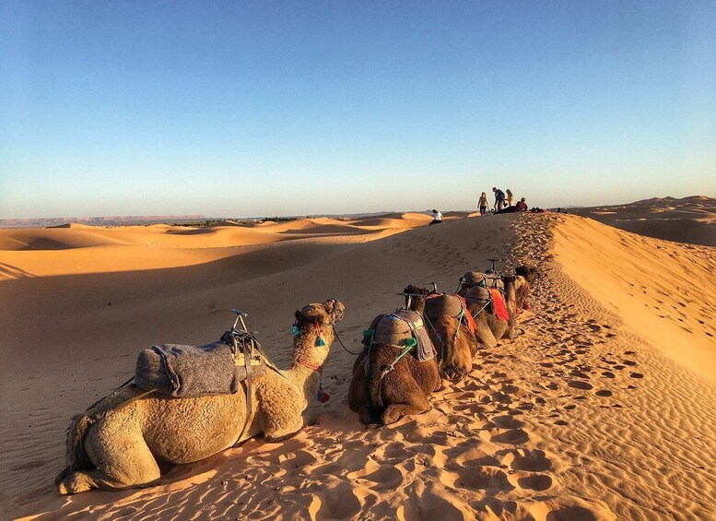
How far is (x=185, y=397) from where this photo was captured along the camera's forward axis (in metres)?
3.50

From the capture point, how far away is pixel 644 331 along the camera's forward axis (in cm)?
873

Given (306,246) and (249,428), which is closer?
(249,428)

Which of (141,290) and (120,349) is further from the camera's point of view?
(141,290)

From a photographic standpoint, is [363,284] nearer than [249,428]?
No

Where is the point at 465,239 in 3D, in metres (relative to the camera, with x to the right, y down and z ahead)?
(4.08, -0.80, 16.14)

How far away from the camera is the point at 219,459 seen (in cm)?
395

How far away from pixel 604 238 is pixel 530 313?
11.4 meters

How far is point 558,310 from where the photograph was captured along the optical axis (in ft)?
29.5

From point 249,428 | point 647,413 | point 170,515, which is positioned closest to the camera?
point 170,515

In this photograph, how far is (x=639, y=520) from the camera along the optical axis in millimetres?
3184

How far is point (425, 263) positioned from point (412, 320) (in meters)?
10.9

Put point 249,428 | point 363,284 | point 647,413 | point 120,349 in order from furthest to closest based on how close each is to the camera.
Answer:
point 363,284, point 120,349, point 647,413, point 249,428

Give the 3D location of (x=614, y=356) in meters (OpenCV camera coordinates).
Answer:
(4.16, 1.56, 6.93)

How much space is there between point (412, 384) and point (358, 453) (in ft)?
3.25

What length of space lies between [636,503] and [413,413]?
2.10 m

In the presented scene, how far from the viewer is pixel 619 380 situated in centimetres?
605

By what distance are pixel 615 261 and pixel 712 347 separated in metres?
5.84

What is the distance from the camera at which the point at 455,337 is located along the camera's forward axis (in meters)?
5.66

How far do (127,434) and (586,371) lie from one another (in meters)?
5.91

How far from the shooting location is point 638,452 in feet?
13.8

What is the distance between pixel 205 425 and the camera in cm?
361

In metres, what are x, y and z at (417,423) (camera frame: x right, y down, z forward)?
(0.65, 1.77, 4.62)
